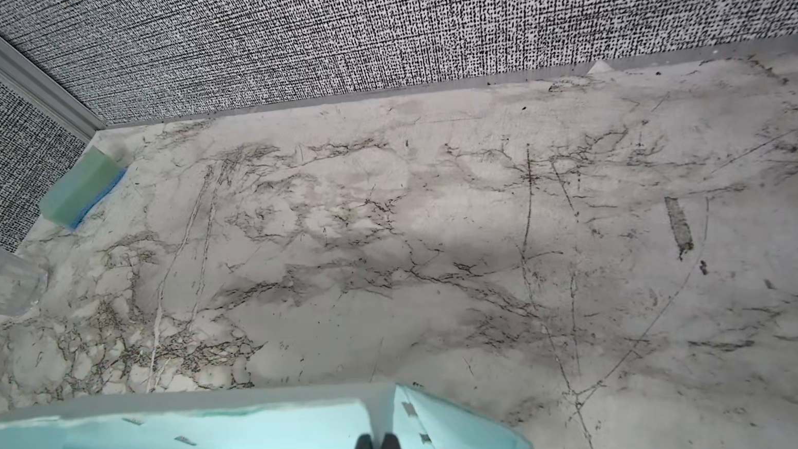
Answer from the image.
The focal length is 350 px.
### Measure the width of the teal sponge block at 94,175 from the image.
approx. 6.0 centimetres

